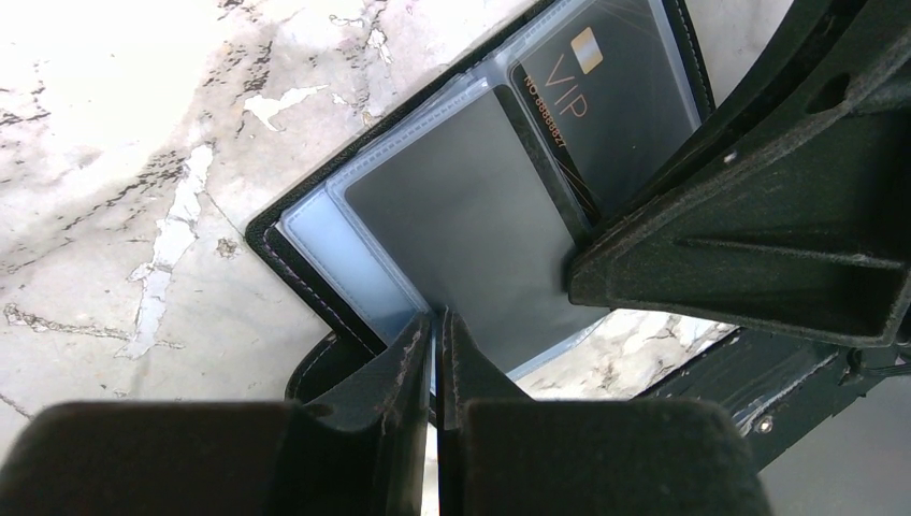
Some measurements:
If the dark credit card near [596, 86] were spun around to face directly toward the grey credit card near [453, 206], which side of the picture would it be facing, right or left?
1: left 2: right
1
Which side of the grey credit card near [453, 206], right or left as the camera sees it, would you poke so that it slides farther from the dark credit card near [596, 86]?
1: right 2: left
1
